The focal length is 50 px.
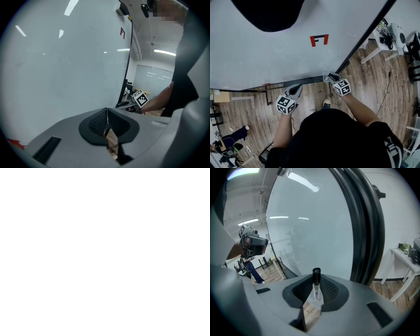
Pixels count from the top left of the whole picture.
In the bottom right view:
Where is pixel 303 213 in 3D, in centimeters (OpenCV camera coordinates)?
(-2.9, -8.8, 10.0)

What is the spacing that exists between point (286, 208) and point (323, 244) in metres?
0.189

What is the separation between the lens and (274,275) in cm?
161.8

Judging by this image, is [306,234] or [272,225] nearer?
[306,234]

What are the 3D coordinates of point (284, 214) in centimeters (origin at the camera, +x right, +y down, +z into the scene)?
(-12.5, -14.8, 15.2)

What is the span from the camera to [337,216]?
0.064 meters

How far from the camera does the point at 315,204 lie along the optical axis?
76 mm

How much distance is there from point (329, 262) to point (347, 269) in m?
0.039

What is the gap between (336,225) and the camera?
7.1cm

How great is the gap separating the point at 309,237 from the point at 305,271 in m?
0.138

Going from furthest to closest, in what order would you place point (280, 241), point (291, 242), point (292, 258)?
1. point (280, 241)
2. point (292, 258)
3. point (291, 242)

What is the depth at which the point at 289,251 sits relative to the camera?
22.1cm

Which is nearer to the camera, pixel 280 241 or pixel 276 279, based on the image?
pixel 280 241

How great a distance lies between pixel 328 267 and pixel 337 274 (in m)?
0.024

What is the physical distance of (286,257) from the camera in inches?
11.47

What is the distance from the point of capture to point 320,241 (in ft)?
0.331

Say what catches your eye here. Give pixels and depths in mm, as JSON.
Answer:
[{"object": "whiteboard", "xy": [308, 233], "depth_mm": 113}]

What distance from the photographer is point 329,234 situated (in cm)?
8.4
